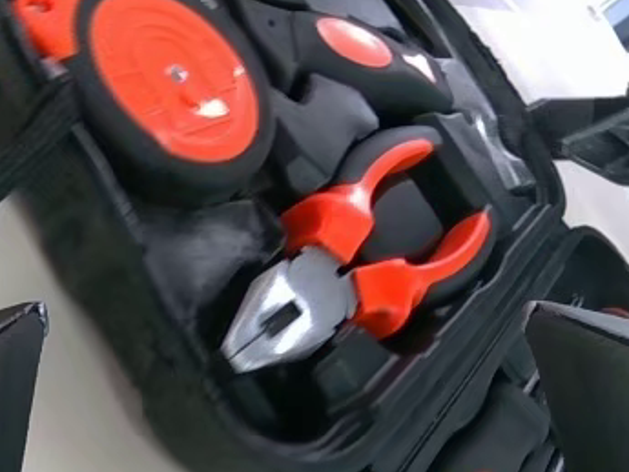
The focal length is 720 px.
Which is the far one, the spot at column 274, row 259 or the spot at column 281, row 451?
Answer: the spot at column 274, row 259
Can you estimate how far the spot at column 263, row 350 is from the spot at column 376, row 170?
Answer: 8.4cm
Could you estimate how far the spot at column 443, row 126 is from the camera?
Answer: 27.6cm
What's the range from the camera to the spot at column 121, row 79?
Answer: 14.8cm
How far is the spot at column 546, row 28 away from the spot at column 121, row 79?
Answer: 49.6cm
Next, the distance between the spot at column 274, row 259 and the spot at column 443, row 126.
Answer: 12.6cm
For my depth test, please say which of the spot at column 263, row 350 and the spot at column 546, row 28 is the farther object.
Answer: the spot at column 546, row 28
